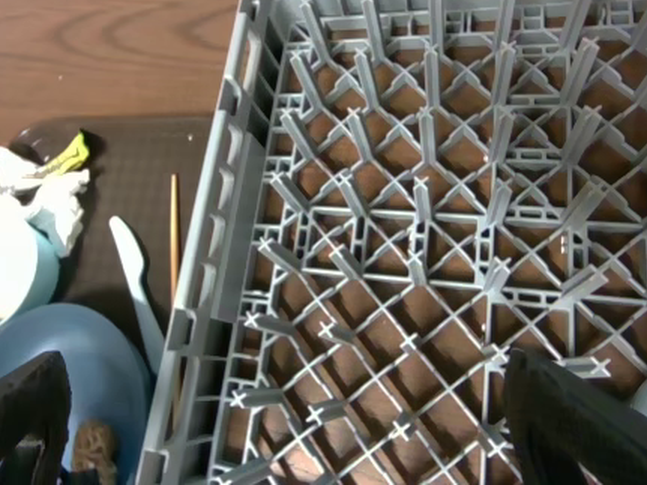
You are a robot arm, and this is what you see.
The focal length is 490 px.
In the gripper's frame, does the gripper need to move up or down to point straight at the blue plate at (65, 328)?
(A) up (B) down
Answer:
(B) down
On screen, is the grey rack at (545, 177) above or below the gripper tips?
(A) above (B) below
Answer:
(A) above
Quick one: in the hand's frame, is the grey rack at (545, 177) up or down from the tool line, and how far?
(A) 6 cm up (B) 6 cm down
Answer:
(B) 6 cm down
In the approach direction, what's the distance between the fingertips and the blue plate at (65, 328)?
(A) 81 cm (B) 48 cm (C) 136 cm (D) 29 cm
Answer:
(D) 29 cm
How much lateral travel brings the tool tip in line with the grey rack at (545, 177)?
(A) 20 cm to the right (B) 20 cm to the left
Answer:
(A) 20 cm to the right
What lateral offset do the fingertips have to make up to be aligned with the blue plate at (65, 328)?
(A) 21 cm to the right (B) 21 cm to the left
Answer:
(B) 21 cm to the left
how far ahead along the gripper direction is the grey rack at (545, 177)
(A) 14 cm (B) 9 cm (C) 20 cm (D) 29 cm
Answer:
(D) 29 cm
